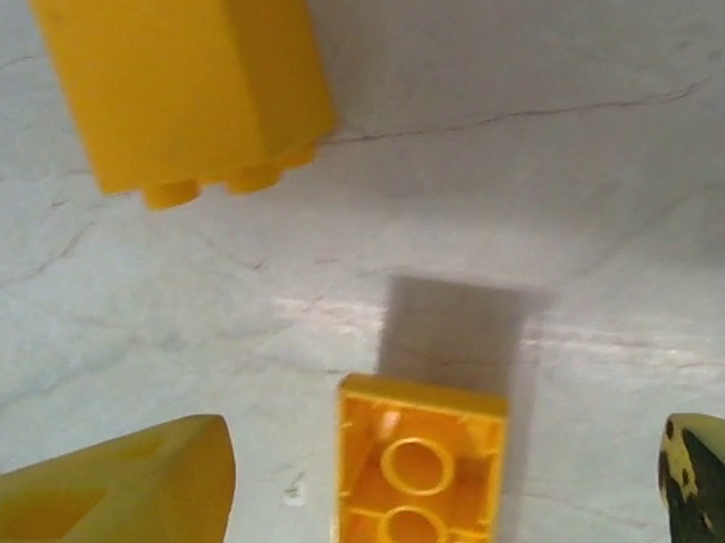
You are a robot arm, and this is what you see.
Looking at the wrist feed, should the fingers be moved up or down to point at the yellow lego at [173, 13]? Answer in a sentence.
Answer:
In the wrist camera image, pointing straight at the yellow lego at [173, 13] requires the gripper to move up.
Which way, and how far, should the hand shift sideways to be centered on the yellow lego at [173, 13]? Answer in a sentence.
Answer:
Relative to the jaws, the side-to-side position of the yellow lego at [173, 13] is 40 millimeters left.
